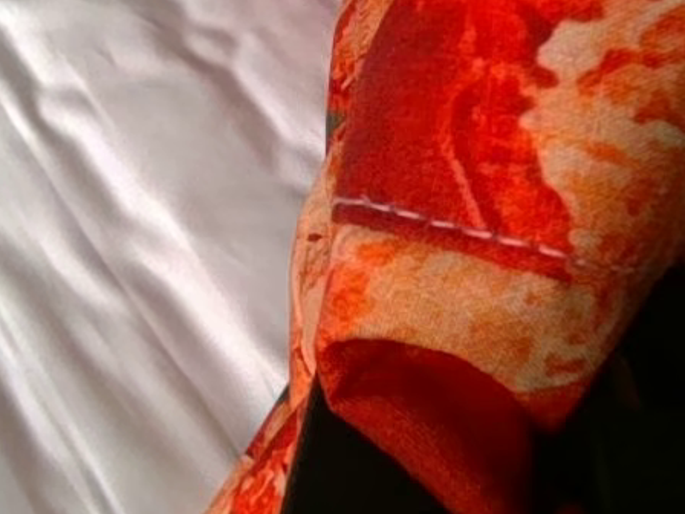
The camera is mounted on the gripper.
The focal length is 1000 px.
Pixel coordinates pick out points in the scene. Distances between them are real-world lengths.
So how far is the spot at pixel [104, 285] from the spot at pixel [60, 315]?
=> About 1.8cm.
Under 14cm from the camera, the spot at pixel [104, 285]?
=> Nope.
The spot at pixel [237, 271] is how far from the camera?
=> About 35.7cm.
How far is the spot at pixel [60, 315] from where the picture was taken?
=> About 34.9cm.
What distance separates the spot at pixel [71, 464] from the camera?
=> About 32.8cm.
